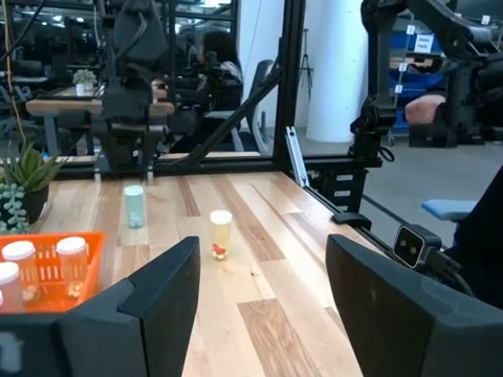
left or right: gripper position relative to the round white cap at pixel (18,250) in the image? right
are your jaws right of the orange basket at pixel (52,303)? yep
